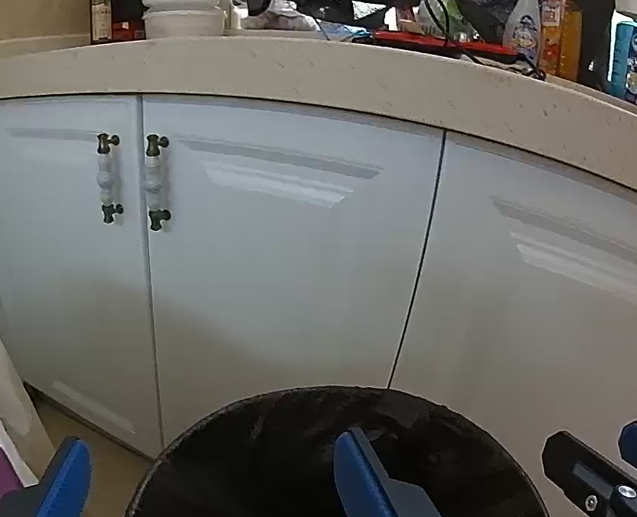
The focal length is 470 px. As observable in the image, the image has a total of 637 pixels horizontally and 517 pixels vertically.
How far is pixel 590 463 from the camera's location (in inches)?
5.19

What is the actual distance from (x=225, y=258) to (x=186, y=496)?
325mm

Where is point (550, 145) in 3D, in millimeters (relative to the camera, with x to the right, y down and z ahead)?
(201, -100, 356)

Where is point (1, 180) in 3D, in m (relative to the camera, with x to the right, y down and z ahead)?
(-0.511, -0.149, 0.639)

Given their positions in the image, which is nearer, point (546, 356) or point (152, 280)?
point (546, 356)

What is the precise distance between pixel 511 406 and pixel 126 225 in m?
0.525

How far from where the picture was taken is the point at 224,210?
1.725ft

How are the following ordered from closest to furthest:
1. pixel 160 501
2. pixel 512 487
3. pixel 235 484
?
pixel 160 501 → pixel 512 487 → pixel 235 484

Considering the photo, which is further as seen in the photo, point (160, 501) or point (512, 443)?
point (512, 443)

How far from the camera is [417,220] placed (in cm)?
45.3

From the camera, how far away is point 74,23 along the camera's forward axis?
2.773 ft

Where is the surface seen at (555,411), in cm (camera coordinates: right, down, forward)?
(27.4, 15.5, 45.6)

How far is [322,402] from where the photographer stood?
34.8 centimetres

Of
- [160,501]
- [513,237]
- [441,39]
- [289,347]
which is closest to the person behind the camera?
[160,501]

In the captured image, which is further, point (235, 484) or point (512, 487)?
point (235, 484)

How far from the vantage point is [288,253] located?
51.7 cm

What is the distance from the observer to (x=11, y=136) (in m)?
0.597

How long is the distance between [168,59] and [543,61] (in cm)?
75.8

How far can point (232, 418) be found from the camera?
313mm

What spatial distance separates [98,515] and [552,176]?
0.842 metres

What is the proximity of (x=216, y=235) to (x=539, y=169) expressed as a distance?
1.185 ft

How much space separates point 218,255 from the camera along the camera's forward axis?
550 millimetres

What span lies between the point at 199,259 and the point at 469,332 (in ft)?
1.075
